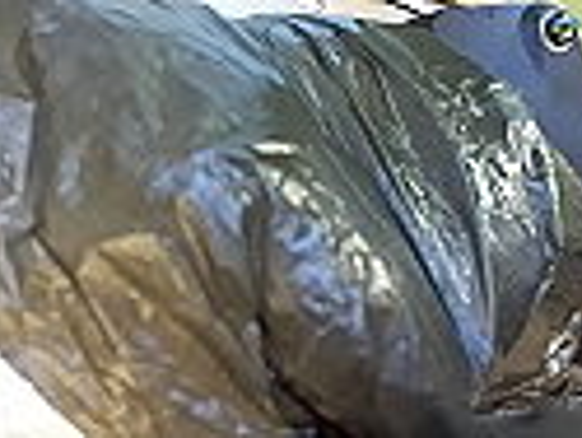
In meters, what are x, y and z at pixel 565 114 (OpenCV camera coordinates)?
(0.358, -0.137, 0.541)

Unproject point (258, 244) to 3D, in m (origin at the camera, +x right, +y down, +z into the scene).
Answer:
(-0.009, 0.008, 0.124)

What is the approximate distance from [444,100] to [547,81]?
18.12 inches

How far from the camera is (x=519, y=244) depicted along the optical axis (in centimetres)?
14.8

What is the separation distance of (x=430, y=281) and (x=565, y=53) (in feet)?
1.891

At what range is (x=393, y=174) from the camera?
0.457 feet

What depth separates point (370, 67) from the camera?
0.547 ft

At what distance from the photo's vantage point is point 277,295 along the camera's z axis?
0.123 meters

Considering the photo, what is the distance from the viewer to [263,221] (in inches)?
4.88

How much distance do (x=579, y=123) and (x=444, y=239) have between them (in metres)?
0.548

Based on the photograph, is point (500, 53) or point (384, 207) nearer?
point (384, 207)

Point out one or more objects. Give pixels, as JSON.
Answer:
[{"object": "trash bag", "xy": [295, 244]}]

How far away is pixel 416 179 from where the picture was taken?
0.463 ft

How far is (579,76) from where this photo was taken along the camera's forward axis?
55.0cm

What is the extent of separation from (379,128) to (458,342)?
77 mm

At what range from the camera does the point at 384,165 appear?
141mm

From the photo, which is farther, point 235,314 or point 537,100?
point 537,100
